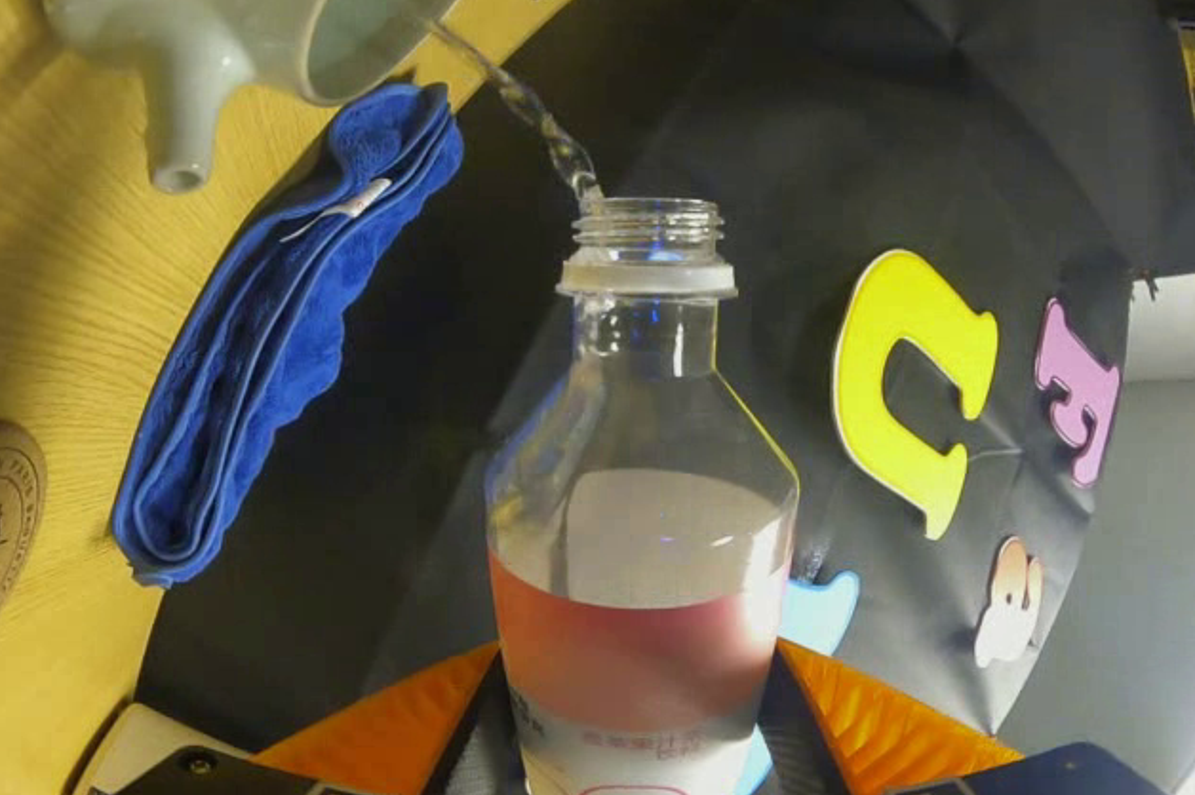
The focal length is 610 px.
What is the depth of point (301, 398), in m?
0.35
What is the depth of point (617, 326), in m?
0.10
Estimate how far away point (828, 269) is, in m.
0.61
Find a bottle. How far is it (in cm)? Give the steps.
Pixel: (642, 484)
Edges: (489, 533), (792, 533)
Span in pixels = 792 - 489 = 303 px
True span ≈ 5.0 cm
Depth = focal length * true span / span in pixels = 610 * 5.0 / 303 = 10.1 cm
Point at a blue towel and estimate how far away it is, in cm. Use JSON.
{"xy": [254, 364], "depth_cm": 24.1}
